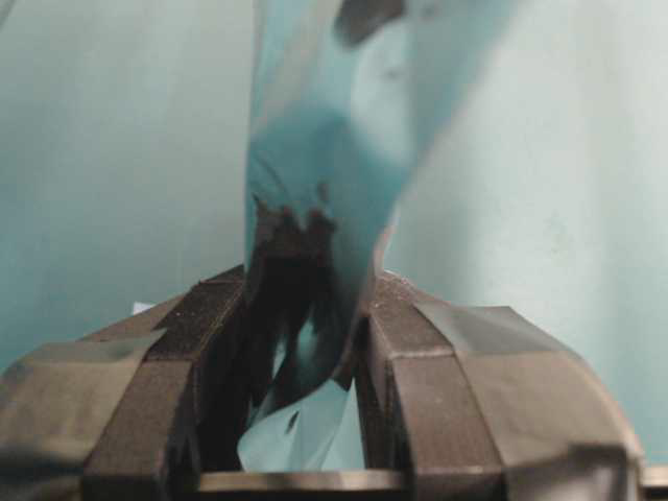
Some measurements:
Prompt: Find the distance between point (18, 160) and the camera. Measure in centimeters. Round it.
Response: 23 centimeters.

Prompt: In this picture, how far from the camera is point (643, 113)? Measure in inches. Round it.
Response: 10 inches.

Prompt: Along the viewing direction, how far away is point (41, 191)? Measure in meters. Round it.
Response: 0.22 meters.

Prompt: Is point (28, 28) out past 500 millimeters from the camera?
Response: No.

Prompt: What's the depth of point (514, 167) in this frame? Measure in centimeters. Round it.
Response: 25 centimeters.

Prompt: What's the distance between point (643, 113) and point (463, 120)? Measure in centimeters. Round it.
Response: 7 centimeters.

